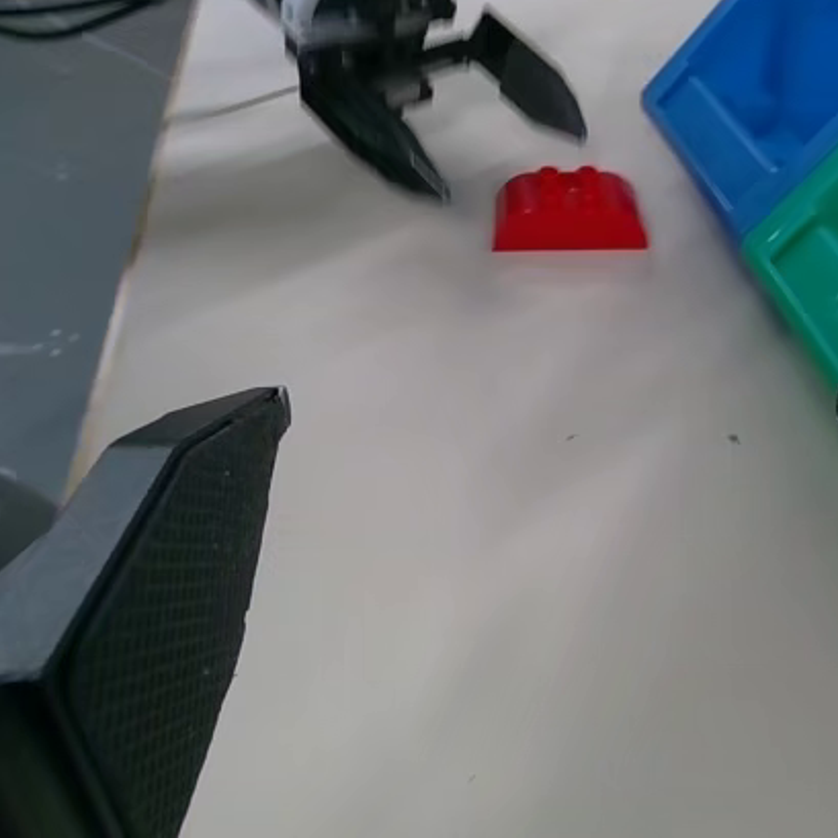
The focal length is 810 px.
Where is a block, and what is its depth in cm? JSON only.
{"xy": [570, 207], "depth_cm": 32.0}
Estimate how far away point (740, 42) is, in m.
0.35
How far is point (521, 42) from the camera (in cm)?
35.9
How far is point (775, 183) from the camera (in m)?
0.27
